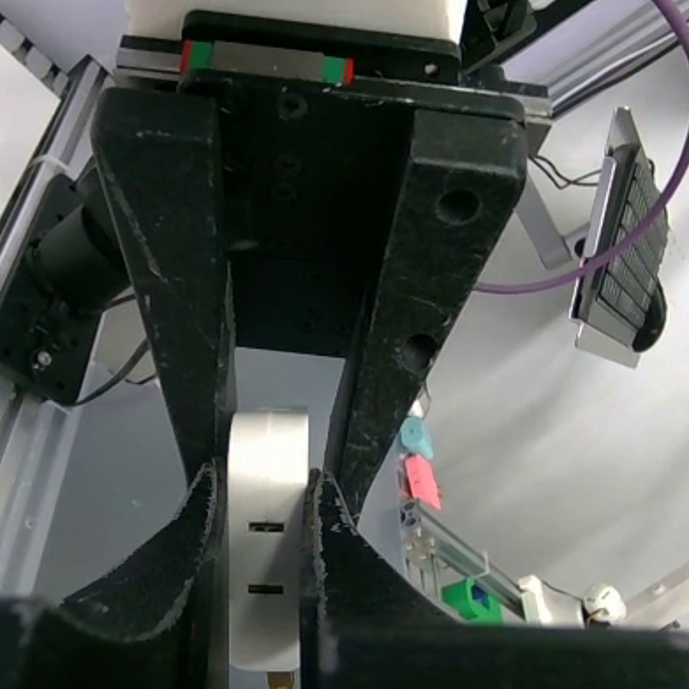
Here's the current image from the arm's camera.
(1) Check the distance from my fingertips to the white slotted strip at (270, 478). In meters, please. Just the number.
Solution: 0.017
